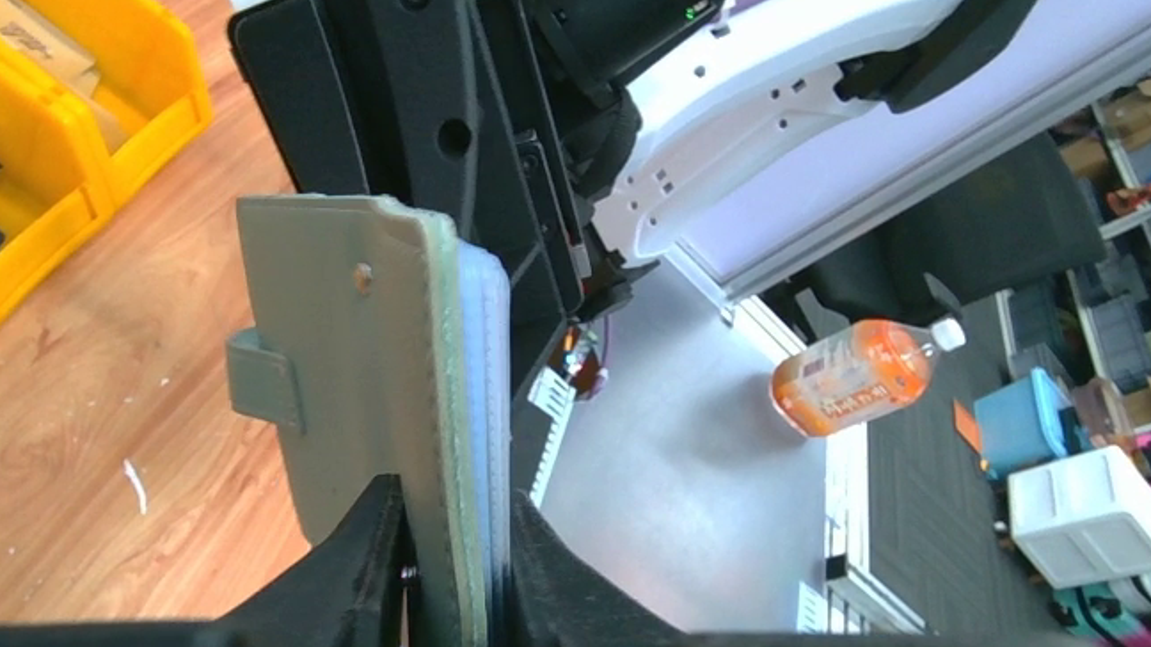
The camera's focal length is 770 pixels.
<question>Point to an orange bottle.</question>
<answer>(851, 367)</answer>
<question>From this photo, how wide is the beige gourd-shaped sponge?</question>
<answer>not in view</answer>
